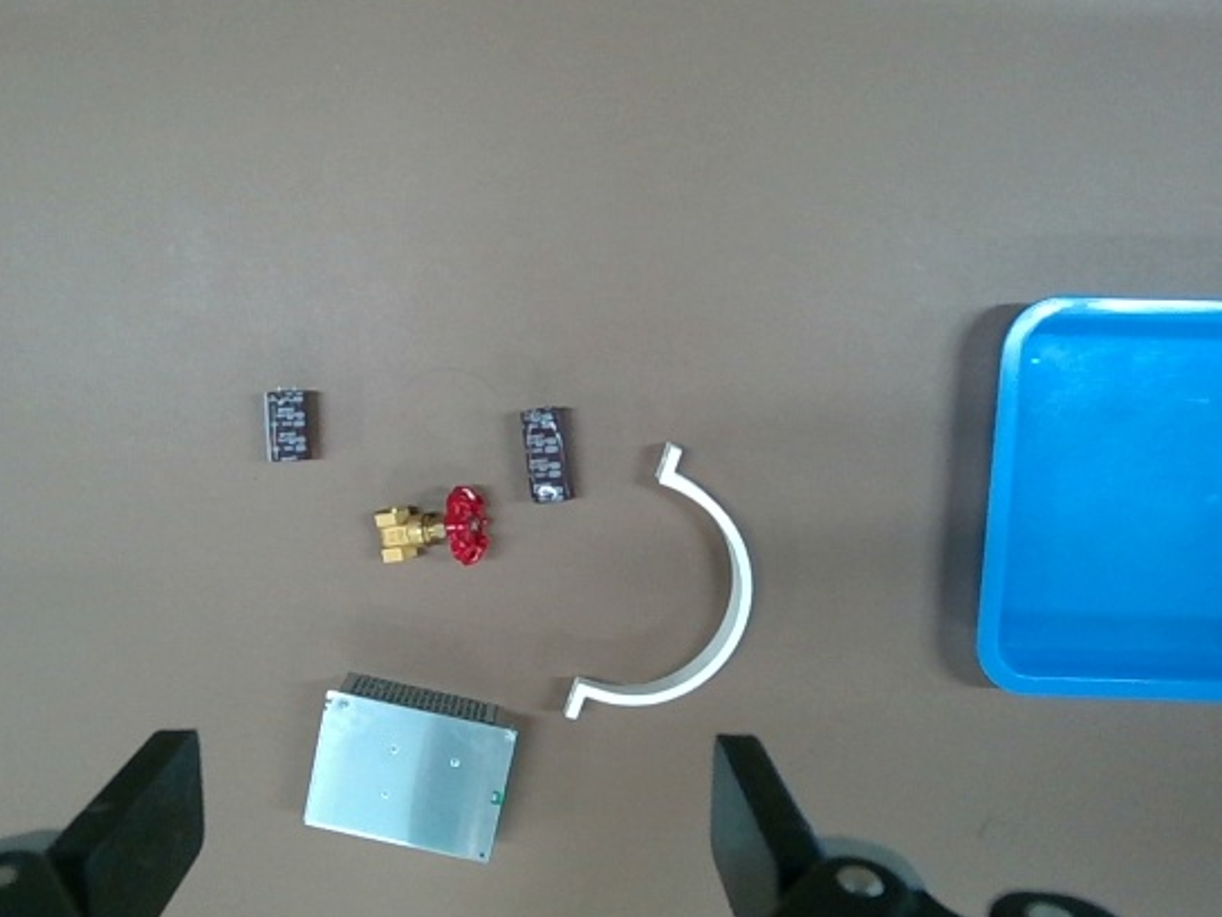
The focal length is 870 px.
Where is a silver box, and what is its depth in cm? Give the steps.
Pixel: (411, 758)
Opposite edges: (320, 746), (506, 787)
Apparent size = sqrt((506 - 320)^2 + (787 - 746)^2) = 190 px
Physical size: about 12.7 cm
Distance = focal length * physical size / apparent size = 870 * 12.7 / 190 = 58.2 cm
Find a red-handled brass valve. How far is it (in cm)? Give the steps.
Pixel: (406, 528)
Opposite edges: (377, 525), (487, 525)
Apparent size = 487 - 377 = 110 px
Physical size: about 7.3 cm
Distance = focal length * physical size / apparent size = 870 * 7.3 / 110 = 57.7 cm
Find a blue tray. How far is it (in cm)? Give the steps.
Pixel: (1099, 606)
Opposite edges: (1099, 299), (1099, 696)
Apparent size = 696 - 299 = 397 px
Physical size: about 26.1 cm
Distance = focal length * physical size / apparent size = 870 * 26.1 / 397 = 57.2 cm
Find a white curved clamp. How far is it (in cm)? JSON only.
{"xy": [700, 669], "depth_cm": 58.4}
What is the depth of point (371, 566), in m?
0.60
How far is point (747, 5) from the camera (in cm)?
56.0
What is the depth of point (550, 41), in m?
0.56
